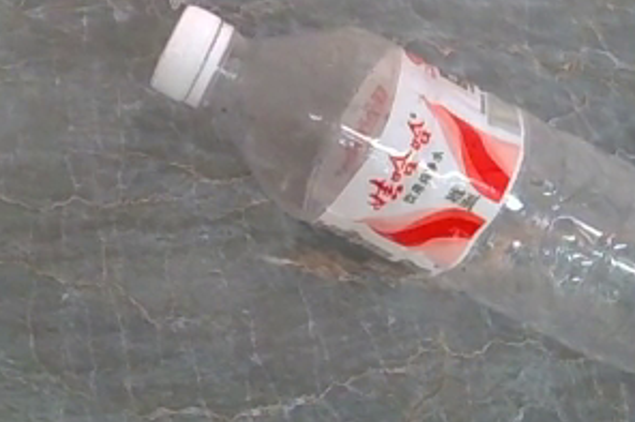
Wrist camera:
### What's the distance to the red-and-white label seen at (434, 181) from the camera position?
10.5 inches.

### the red-and-white label seen at (434, 181) how wide
1.9 inches.

